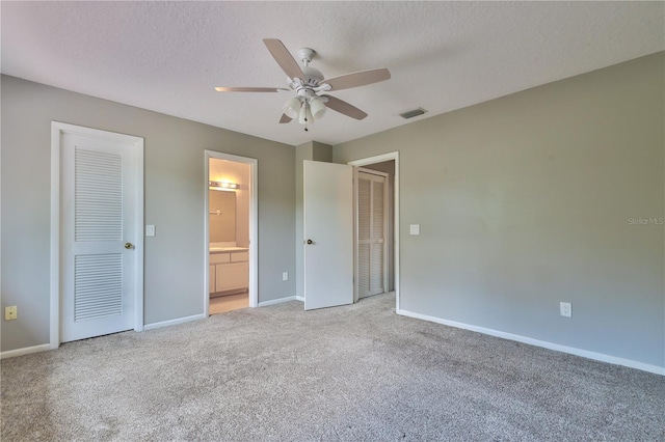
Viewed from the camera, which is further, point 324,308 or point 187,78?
point 324,308

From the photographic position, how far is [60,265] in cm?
269

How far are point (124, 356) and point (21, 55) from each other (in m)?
2.45

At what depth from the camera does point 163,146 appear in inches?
129

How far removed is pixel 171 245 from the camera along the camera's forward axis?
3.34 meters

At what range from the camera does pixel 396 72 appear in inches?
95.2

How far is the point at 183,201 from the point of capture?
11.2 feet

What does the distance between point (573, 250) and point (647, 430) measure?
1.32 meters

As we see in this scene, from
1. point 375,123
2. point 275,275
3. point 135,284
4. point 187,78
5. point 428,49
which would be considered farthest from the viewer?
point 275,275

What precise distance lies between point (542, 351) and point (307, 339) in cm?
210

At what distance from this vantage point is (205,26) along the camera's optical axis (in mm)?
1869

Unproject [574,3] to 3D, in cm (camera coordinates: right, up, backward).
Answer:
(138, 125, -169)

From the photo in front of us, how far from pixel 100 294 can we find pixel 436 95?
3.85 metres

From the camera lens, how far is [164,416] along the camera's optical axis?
66.9 inches

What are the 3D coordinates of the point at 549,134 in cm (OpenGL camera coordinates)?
(193, 77, -262)

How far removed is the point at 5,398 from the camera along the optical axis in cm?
185

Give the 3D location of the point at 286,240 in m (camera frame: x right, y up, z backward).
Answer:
(-0.70, -0.29, -4.45)

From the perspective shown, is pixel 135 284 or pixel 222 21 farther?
pixel 135 284

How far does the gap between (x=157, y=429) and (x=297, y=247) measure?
308 cm

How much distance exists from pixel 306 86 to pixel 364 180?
2710 millimetres

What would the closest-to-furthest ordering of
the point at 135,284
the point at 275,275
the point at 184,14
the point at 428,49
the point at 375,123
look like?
the point at 184,14 < the point at 428,49 < the point at 135,284 < the point at 375,123 < the point at 275,275

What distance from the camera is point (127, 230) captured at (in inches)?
121
